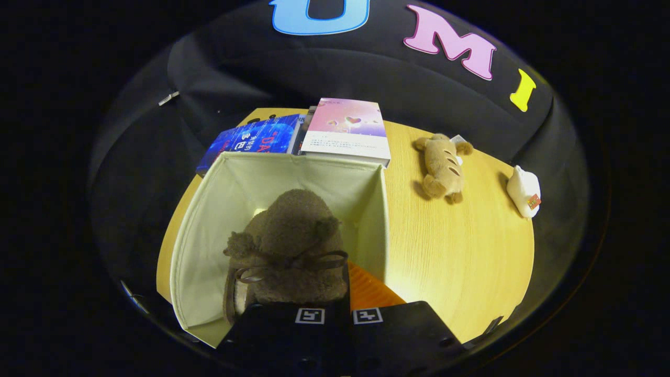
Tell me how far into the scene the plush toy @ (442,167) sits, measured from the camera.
approx. 32.9cm
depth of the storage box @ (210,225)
approx. 16.3cm
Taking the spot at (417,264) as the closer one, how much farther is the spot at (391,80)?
approx. 13.7cm
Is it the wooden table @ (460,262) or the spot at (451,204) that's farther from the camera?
the spot at (451,204)
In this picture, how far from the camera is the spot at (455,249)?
approx. 28.6cm
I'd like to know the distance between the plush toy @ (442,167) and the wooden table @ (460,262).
approx. 24.1cm
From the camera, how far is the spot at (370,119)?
approx. 33.6cm
